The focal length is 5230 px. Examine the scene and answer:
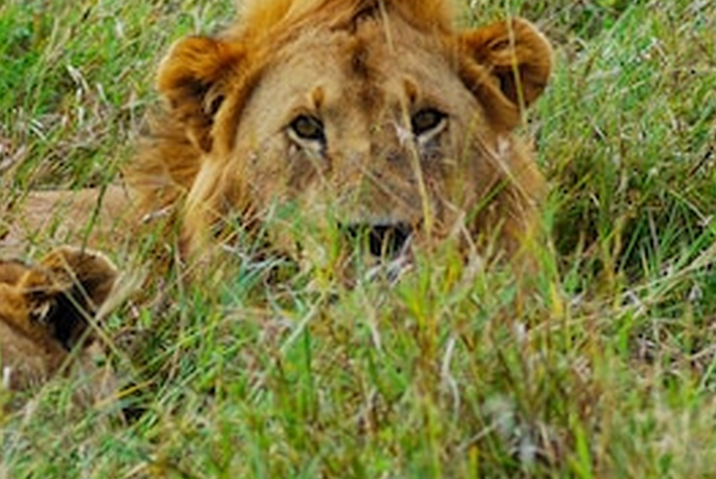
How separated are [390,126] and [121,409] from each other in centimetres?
134

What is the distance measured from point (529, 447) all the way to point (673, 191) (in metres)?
3.51

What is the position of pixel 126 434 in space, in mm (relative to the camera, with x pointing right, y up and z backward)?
(-411, -346, -9283)

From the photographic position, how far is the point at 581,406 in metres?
8.38

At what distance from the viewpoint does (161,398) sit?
9.85 m

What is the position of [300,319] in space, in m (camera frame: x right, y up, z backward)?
(-0.10, -0.14, -9.08)

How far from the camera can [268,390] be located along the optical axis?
9136mm

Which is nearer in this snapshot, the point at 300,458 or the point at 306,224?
the point at 300,458

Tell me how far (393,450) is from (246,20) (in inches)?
137

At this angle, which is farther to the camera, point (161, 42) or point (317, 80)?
point (161, 42)

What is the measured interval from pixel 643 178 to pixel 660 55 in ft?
3.17

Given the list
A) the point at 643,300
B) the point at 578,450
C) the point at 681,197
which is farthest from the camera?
the point at 681,197

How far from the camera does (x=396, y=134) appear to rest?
35.1 feet

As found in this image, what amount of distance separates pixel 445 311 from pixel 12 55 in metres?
5.07

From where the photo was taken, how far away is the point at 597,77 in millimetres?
12580

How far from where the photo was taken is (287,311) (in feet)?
32.5

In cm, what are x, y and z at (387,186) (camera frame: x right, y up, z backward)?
(6, 11, -1046)

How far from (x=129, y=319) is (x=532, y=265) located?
0.91 m

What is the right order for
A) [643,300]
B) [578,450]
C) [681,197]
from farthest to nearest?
[681,197], [643,300], [578,450]

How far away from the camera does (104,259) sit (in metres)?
10.6

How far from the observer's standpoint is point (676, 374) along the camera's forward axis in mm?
9094

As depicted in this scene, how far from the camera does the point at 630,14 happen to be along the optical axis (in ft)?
43.4

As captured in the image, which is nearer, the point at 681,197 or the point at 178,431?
the point at 178,431
